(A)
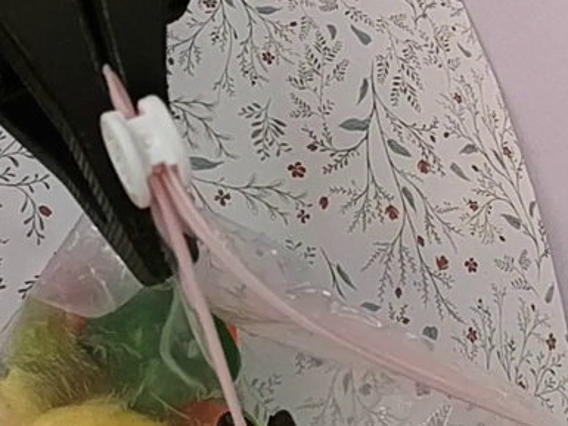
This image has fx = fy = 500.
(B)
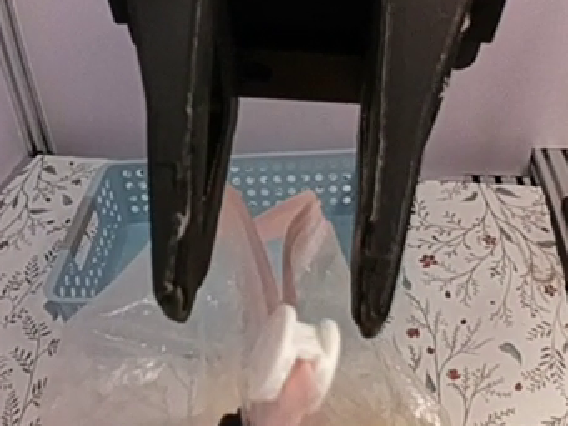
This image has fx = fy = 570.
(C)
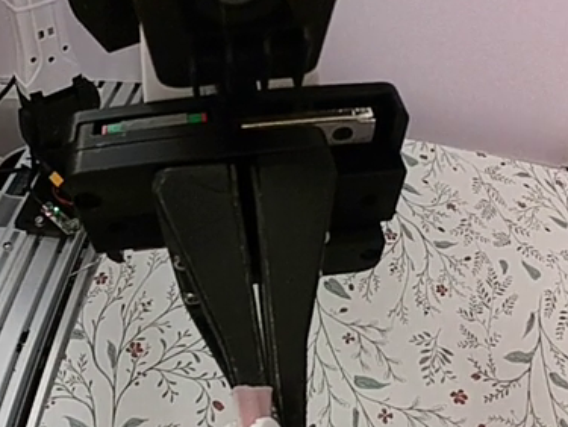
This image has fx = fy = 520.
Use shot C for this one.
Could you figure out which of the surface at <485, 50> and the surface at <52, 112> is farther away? the surface at <485, 50>
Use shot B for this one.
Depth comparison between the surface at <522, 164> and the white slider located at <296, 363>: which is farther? the surface at <522, 164>
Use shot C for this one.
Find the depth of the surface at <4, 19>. 67.1 cm
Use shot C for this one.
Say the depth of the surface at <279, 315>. 11.6 cm
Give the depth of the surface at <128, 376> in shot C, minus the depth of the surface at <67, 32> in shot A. 36.2 cm
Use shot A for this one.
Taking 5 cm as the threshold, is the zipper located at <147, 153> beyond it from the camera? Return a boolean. true
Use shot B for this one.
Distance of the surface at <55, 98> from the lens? 78.7 cm
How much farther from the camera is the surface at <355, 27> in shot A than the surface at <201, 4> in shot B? 47.2 cm
